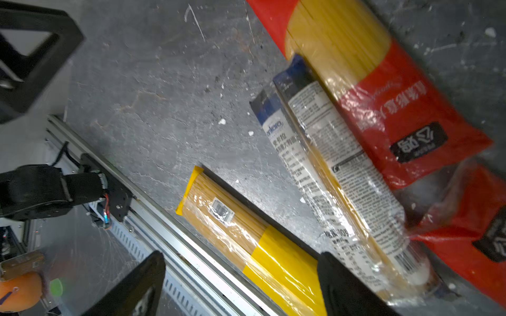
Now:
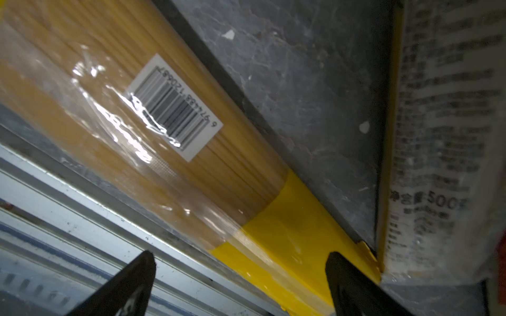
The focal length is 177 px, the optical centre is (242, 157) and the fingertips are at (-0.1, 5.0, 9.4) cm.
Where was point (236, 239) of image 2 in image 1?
[249, 262]
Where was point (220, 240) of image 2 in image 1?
[244, 264]
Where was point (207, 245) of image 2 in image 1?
[241, 268]
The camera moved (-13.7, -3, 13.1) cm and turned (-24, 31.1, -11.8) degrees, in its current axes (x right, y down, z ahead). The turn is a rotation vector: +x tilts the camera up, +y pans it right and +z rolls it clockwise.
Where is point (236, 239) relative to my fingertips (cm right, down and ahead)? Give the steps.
Match in image 1: (249, 262)
Lens distortion: small
Corrected for the turn = (249, 262) rotated by (24, -31.1, 11.8) degrees = (135, 174)
Parallax in x = 135 − 236 = -101 px
Pixels from centre = 135 − 242 = -107 px
Depth = (focal length × move right − pixels from centre × move ahead) ÷ parallax = (177 × (-13.7) − (-107) × 13.1) ÷ (-101) = (-2424.9 − (-1401.7)) ÷ (-101) = -1023.2 ÷ (-101) = 10.1 cm
Right of the camera ≈ -0.3 cm
Down from the camera ≈ 4.3 cm
From the fingertips = (right, down, depth) − fingertips = (-0.3, 4.3, 10.1) − (-0.1, 5.0, 9.4) = (-0.2, -0.7, 0.7) cm
Between the fingers? maybe
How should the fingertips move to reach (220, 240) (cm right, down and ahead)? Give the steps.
Match in image 1: (244, 264)
Lens distortion: small
Corrected for the turn = (244, 264) rotated by (24, -31.1, 11.8) degrees = (129, 176)
Parallax in x = 129 − 220 = -91 px
Pixels from centre = 129 − 242 = -113 px
Depth = (focal length × move right − pixels from centre × move ahead) ÷ parallax = (177 × (-13.7) − (-113) × 13.1) ÷ (-91) = (-2424.9 − (-1480.3)) ÷ (-91) = -944.6 ÷ (-91) = 10.4 cm
Right of the camera ≈ -1.3 cm
Down from the camera ≈ 4.5 cm
From the fingertips = (right, down, depth) − fingertips = (-1.3, 4.5, 10.4) − (-0.1, 5.0, 9.4) = (-1.2, -0.5, 1.0) cm
Between the fingers? maybe
